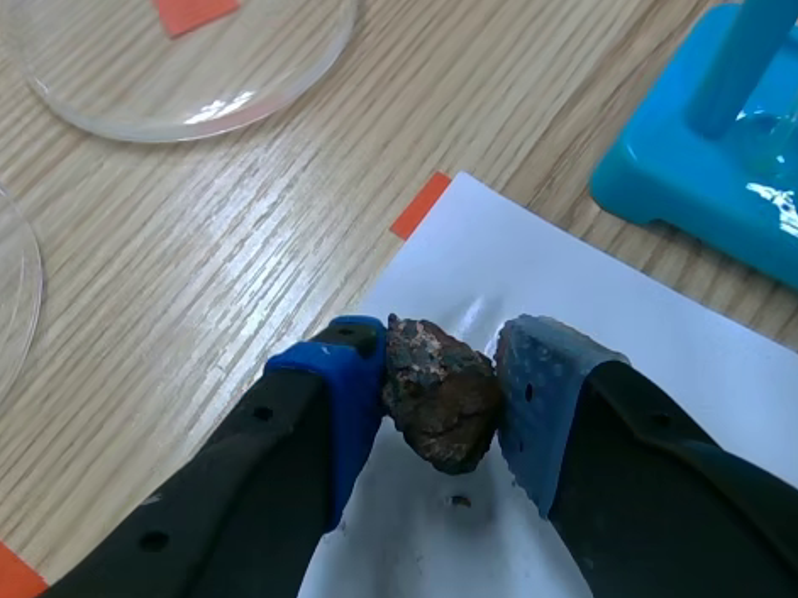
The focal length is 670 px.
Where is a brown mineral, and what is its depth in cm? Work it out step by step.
Location: (441, 409)
Edge pixels: (436, 469), (447, 334)
Size in pixels = √((447 − 436)² + (469 − 334)²) = 135 px
Real size ≈ 2.6 cm
Distance from the camera = focal length × real size ÷ size in pixels = 670 × 2.6 ÷ 135 = 12.9 cm
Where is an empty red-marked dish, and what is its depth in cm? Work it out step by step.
Location: (88, 71)
Edge pixels: (5, 36), (351, 36)
Size in pixels = 351 − 5 = 346 px
Real size ≈ 9.3 cm
Distance from the camera = focal length × real size ÷ size in pixels = 670 × 9.3 ÷ 346 = 18.0 cm
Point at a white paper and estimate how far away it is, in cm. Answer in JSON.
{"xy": [717, 402], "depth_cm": 12.6}
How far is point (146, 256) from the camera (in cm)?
14.7
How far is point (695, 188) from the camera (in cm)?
13.0
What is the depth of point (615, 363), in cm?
10.8
